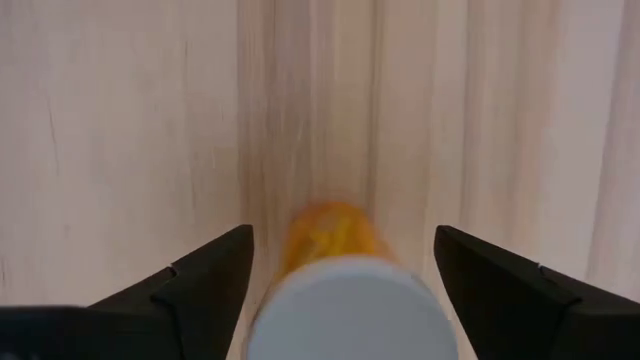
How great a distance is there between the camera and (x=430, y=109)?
0.123 m

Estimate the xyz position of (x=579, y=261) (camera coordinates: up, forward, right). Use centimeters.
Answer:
(-3.5, 14.0, 11.4)

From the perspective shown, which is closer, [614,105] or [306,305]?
[306,305]

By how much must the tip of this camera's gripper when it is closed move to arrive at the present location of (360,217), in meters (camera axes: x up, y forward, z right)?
(0.004, 0.019, 0.006)

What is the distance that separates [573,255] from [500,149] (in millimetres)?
61

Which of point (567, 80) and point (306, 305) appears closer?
point (306, 305)

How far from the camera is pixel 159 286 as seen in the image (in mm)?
64

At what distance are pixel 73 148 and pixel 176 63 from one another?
52 mm

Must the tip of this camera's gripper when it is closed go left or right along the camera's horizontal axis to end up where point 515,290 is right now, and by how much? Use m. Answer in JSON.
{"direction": "right", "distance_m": 0.032}

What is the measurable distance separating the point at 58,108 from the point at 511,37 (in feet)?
0.560

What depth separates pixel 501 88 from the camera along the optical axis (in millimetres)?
123

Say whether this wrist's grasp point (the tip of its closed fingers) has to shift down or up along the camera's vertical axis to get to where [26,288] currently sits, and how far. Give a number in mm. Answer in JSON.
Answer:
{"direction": "down", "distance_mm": 25}

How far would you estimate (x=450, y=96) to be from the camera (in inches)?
4.83

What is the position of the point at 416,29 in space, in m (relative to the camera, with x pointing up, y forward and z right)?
(0.056, 0.118, 0.036)

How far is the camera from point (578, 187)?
13.3 centimetres

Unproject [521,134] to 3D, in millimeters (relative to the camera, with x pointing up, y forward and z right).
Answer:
(19, 126, 80)

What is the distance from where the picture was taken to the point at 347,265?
0.064m

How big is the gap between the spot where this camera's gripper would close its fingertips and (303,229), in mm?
18

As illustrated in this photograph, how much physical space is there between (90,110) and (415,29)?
124mm

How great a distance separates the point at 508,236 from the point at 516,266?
0.233 ft

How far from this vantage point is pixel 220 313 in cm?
8.0

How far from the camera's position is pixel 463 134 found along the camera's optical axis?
126 millimetres

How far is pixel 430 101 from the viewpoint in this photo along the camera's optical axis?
0.123 meters

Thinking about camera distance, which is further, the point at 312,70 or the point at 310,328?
the point at 312,70

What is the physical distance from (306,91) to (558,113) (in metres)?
0.099
